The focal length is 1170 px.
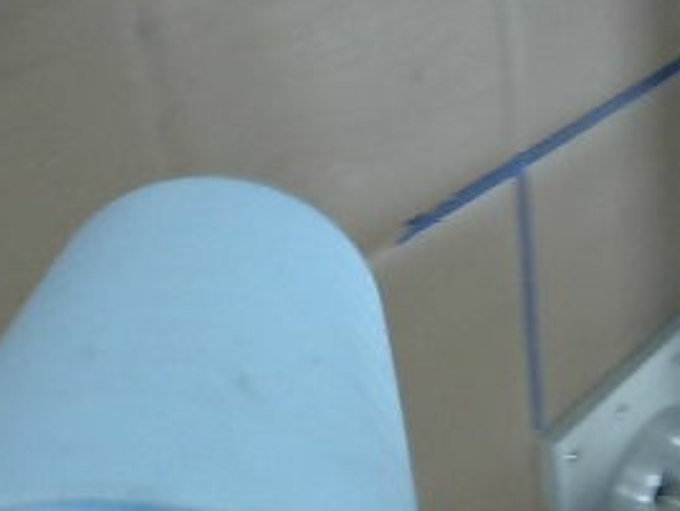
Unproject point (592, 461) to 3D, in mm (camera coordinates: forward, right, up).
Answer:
(792, 170, -138)

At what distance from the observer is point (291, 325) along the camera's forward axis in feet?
0.513

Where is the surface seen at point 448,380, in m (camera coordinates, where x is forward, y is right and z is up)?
(0.665, 0.062, -0.071)

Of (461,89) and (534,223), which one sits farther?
(534,223)

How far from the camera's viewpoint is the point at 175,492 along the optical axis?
0.118 meters

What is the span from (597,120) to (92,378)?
0.627 m

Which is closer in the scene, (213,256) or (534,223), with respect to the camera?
(213,256)

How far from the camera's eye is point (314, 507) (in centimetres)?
12.6

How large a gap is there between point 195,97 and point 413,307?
198 mm

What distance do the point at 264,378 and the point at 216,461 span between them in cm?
1.9

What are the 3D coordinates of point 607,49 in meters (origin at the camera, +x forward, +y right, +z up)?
(0.713, 0.165, 0.127)

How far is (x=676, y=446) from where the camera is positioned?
82.5 centimetres

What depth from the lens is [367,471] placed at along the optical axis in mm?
140

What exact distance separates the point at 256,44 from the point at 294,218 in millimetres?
321

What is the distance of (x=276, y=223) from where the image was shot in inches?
7.19

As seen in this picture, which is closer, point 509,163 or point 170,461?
point 170,461

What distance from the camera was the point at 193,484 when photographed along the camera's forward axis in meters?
0.120

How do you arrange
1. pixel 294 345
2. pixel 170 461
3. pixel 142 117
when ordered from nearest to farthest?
pixel 170 461
pixel 294 345
pixel 142 117

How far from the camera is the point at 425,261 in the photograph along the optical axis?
62.4 cm

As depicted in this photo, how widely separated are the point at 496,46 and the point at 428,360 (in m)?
0.175

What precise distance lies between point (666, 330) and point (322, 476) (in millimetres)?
760

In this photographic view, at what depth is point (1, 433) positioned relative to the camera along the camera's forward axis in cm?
12.9

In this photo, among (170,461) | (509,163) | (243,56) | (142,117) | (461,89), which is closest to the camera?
(170,461)
